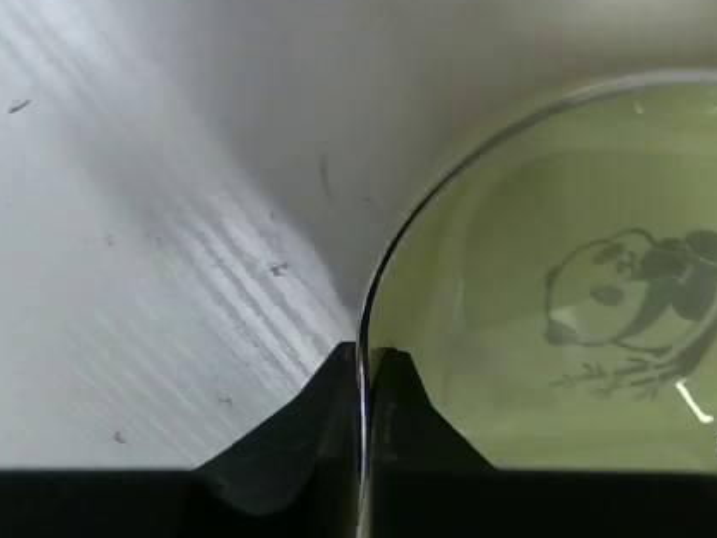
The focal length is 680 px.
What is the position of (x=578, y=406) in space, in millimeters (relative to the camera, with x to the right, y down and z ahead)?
(61, 38, 183)

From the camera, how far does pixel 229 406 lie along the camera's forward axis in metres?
0.174

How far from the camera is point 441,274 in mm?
153

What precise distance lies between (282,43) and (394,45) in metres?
0.020

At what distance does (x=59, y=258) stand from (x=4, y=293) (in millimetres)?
16

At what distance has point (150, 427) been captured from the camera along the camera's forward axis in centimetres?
17.6

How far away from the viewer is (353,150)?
13.3cm

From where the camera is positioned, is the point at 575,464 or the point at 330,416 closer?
the point at 330,416

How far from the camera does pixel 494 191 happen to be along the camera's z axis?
0.463ft

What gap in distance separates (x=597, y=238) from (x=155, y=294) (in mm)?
99

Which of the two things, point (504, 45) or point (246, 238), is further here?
point (246, 238)

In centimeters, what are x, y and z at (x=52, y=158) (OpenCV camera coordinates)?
(-5.7, -2.1, 13.1)

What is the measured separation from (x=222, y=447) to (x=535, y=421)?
0.086 metres

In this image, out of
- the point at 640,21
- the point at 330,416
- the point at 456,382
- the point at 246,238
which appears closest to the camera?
the point at 330,416

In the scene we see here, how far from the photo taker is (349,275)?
152 millimetres

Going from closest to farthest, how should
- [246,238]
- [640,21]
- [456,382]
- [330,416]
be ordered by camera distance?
[330,416] → [640,21] → [246,238] → [456,382]

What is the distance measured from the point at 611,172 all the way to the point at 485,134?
3.0cm

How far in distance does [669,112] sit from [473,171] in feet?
0.134

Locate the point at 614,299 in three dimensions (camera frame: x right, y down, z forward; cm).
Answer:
(6.3, 0.8, 16.1)

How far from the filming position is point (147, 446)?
7.10 inches

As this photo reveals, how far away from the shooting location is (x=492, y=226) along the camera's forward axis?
0.146 metres

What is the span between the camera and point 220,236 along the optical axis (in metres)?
0.143
